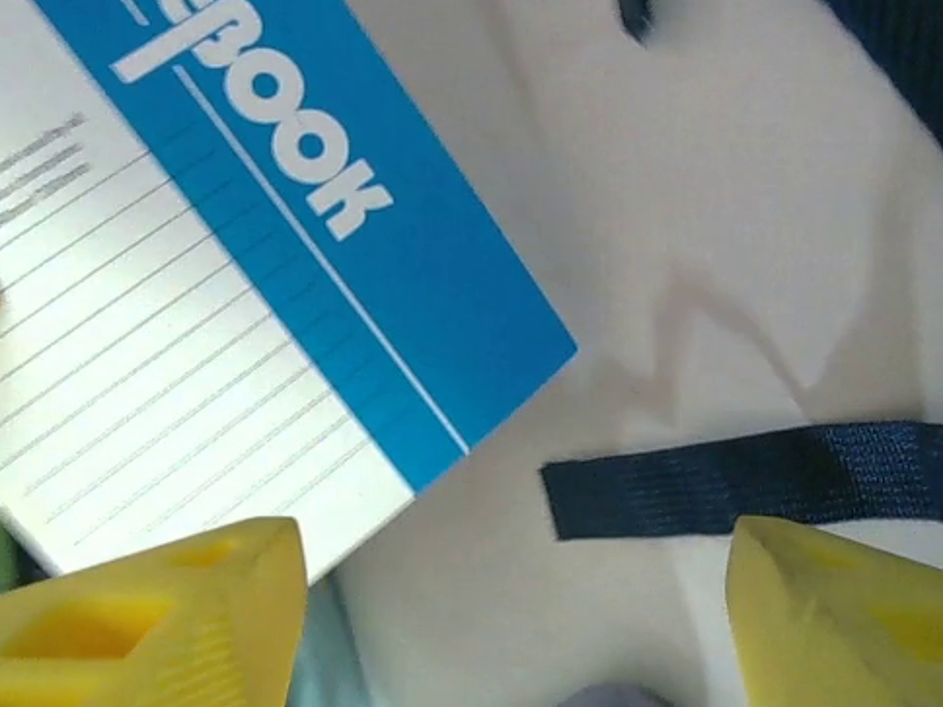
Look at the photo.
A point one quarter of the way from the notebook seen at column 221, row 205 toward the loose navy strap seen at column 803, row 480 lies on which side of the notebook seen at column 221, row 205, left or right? Right.
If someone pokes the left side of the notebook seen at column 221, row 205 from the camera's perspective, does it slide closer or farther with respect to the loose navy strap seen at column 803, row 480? Closer.
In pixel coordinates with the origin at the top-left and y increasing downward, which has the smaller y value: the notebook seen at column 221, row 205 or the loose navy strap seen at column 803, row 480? The notebook.
